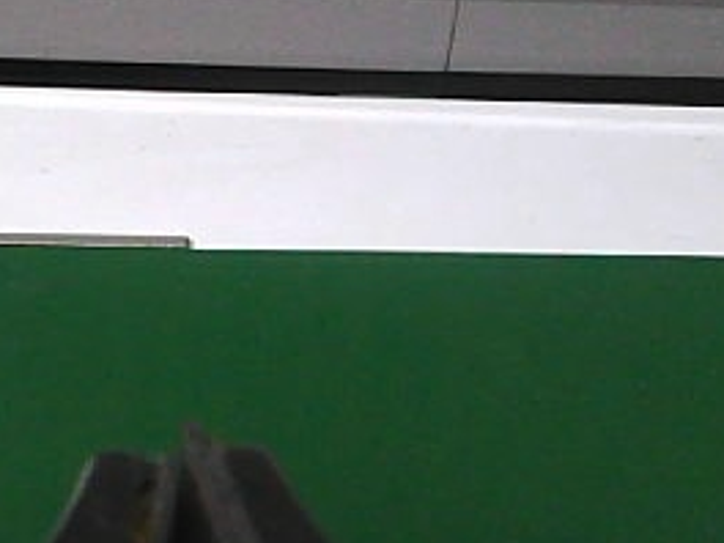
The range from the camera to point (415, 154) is 56.9 centimeters.
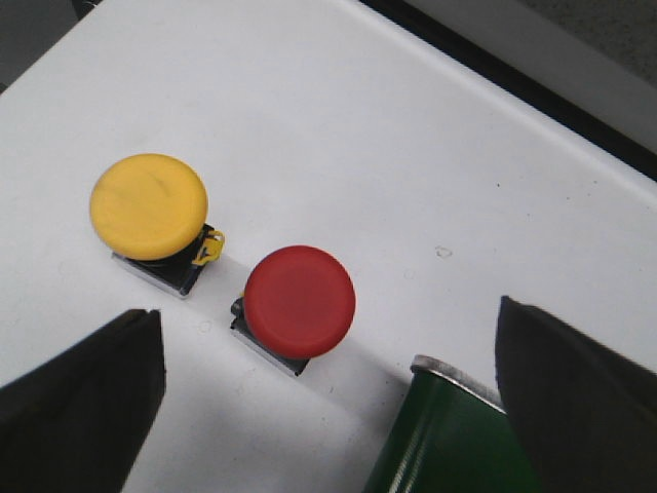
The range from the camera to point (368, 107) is 29.3 centimeters.
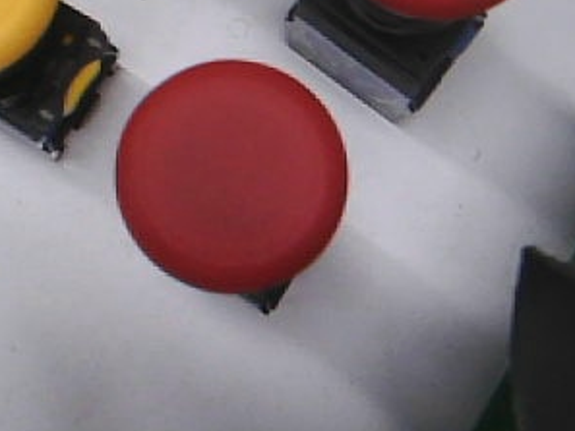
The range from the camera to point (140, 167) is 15.4 centimeters.
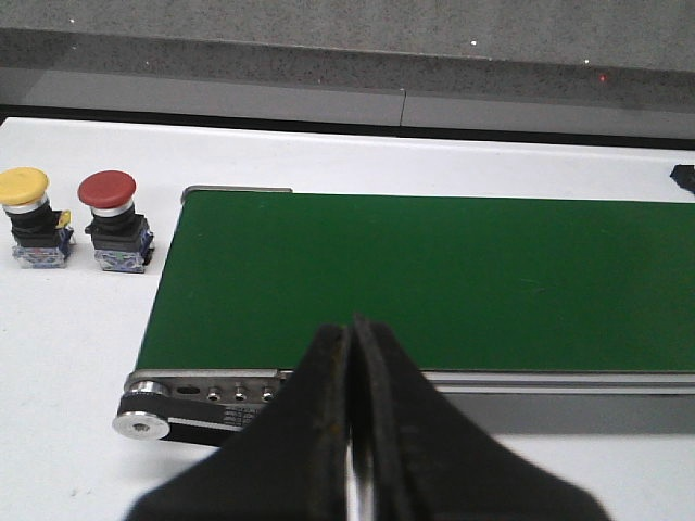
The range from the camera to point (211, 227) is 36.8 centimeters.
